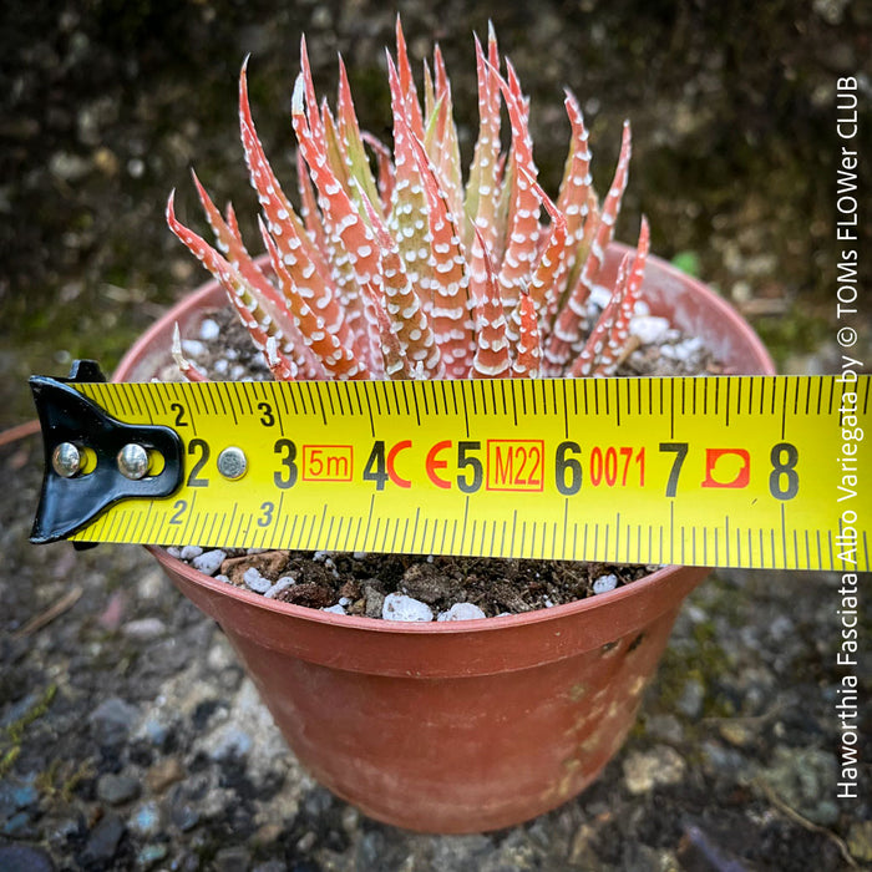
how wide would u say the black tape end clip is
0.016 m.
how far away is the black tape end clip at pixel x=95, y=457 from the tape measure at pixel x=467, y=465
0.042 m.
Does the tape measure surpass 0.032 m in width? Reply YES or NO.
NO.
